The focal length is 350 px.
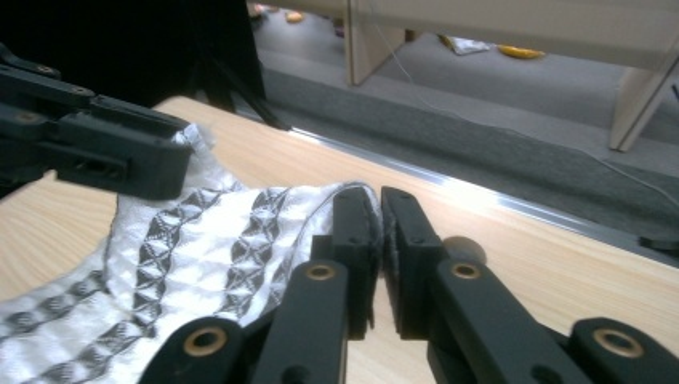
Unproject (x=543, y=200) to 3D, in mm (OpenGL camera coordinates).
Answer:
(716, -32, -1211)

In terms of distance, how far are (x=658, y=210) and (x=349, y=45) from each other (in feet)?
4.366

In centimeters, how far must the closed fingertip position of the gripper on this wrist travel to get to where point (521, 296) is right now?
27.9

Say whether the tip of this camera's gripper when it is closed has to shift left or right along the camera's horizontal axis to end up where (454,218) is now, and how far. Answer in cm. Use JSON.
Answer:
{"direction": "right", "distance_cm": 12.0}

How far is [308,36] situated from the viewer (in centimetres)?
222.0

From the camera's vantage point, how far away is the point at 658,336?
29.0 centimetres

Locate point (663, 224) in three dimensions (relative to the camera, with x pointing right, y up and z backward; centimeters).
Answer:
(103.4, -10.6, -110.1)

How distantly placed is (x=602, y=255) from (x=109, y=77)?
131.9 centimetres

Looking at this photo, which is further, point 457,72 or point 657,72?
point 457,72

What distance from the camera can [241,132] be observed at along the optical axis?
0.530 metres

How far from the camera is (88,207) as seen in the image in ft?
1.453

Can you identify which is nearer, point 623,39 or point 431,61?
point 623,39

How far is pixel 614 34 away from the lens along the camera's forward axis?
1.132m

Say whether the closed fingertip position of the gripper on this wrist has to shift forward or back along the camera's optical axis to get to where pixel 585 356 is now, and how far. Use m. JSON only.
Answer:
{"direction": "back", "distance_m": 0.063}

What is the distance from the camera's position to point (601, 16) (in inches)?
44.05

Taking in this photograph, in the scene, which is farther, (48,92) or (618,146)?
(618,146)

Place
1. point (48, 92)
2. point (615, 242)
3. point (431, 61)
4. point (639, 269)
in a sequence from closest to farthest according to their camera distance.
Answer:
point (48, 92)
point (639, 269)
point (615, 242)
point (431, 61)

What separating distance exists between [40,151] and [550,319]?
1.198ft

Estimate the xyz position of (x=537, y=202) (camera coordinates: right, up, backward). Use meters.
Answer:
(0.693, -0.037, -1.210)

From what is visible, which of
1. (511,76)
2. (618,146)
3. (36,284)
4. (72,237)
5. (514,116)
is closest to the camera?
(36,284)

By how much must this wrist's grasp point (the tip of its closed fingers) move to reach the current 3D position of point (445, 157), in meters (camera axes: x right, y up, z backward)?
(0.421, 0.144, -1.286)

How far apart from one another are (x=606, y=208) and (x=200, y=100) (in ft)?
5.248

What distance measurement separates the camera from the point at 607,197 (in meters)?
1.194

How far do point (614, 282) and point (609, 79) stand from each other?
1851 mm

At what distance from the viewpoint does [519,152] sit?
1.378 meters

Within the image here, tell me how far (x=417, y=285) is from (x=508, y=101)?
5.827 ft

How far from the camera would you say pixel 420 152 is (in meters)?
1.427
